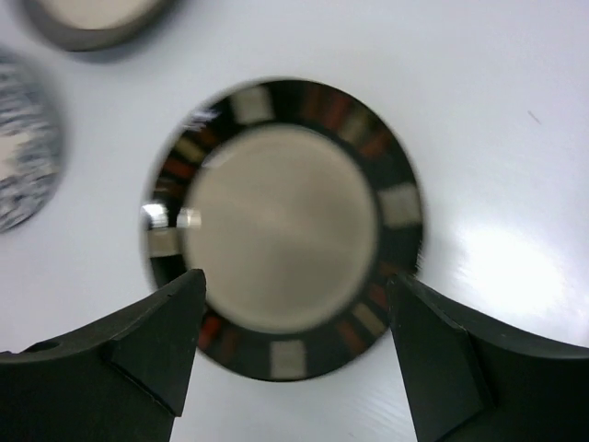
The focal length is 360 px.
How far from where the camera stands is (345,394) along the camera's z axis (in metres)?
0.269

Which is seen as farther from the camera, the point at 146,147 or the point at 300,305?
the point at 146,147

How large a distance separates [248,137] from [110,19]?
0.670 ft

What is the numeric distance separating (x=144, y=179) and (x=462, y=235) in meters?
0.272

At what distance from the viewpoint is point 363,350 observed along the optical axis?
243 mm

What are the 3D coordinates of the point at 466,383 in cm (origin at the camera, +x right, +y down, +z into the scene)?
(3.7, 3.5, 8.0)

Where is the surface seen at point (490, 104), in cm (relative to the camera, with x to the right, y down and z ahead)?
(13.0, -8.3, 24.5)

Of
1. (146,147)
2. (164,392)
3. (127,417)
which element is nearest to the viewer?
(127,417)

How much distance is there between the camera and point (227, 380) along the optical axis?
0.977 ft

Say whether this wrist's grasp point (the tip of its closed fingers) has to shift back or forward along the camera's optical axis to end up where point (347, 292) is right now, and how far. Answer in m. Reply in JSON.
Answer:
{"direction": "forward", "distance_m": 0.111}

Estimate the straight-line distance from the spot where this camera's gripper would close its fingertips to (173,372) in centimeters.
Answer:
5.8

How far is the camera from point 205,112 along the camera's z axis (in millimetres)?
287

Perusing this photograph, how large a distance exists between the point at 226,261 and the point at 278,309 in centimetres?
5.8

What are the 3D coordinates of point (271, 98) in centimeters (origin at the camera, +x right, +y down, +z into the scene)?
(-2.3, -9.6, 27.3)

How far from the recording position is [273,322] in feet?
0.908

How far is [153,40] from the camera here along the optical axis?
0.333 m

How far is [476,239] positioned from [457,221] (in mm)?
17

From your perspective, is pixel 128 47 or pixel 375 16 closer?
pixel 375 16

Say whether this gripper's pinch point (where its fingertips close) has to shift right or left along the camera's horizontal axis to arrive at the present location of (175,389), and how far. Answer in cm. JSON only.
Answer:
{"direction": "left", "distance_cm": 3.7}

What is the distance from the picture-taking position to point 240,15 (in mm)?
306

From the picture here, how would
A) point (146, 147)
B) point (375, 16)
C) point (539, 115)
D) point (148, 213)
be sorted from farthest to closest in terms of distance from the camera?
point (146, 147), point (148, 213), point (375, 16), point (539, 115)

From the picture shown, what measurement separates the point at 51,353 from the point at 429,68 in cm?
27.3

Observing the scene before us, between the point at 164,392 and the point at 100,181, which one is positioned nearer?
the point at 164,392

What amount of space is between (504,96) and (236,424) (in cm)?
31.9

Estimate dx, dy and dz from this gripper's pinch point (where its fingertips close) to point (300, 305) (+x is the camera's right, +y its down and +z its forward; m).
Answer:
(0.002, 0.038, 0.123)

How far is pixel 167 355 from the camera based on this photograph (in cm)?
10.5

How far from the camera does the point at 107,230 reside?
1.122 ft
